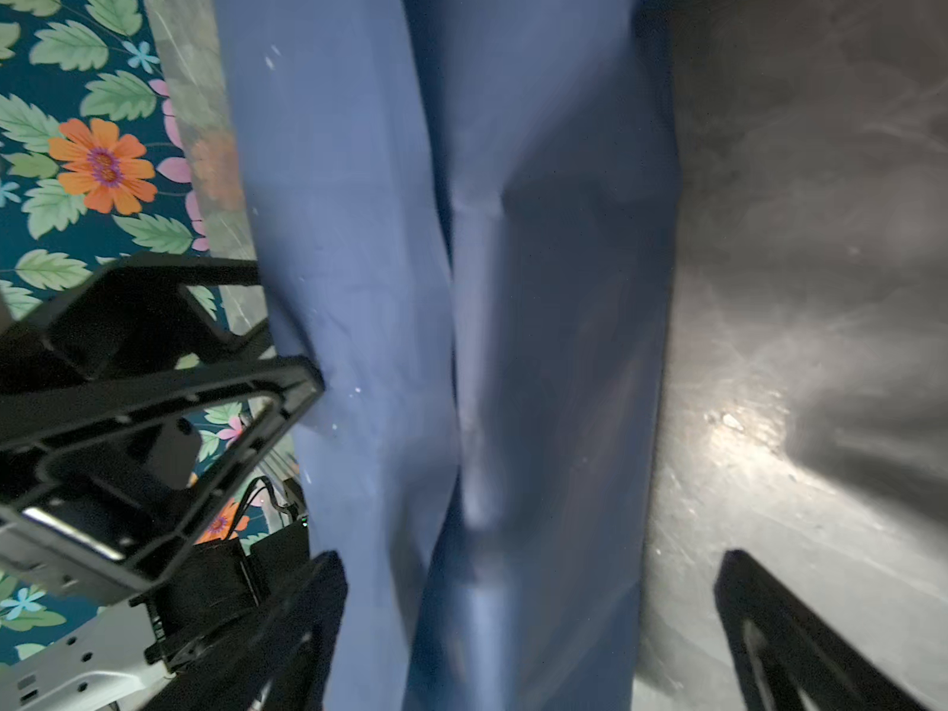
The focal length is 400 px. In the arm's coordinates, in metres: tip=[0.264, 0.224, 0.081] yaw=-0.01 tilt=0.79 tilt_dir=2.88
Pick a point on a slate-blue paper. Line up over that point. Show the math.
Slate-blue paper: pixel (457, 149)
Spot straight below the gripper: (525, 569)
Offset right in the image ≈ 0.000 m
Offset up in the image ≈ 0.085 m
Image right, in the arm's axes = (cos(yaw), sin(yaw)) = (cos(-0.01), sin(-0.01)) = (1.000, -0.010)
Image up, in the arm's axes = (-sin(yaw), cos(yaw)) = (0.010, 1.000)
Move = offset right * image right + offset up * image up = 0.000 * (1.000, -0.010) + 0.085 * (0.010, 1.000) = (0.001, 0.085) m
Goal = tip + move = (0.264, 0.224) + (0.001, 0.085) = (0.265, 0.309) m
Distance to move = sqrt(0.001^2 + 0.085^2) = 0.085 m
Lined up before the move (within 0.02 m)? 0.085 >= 0.02, so no
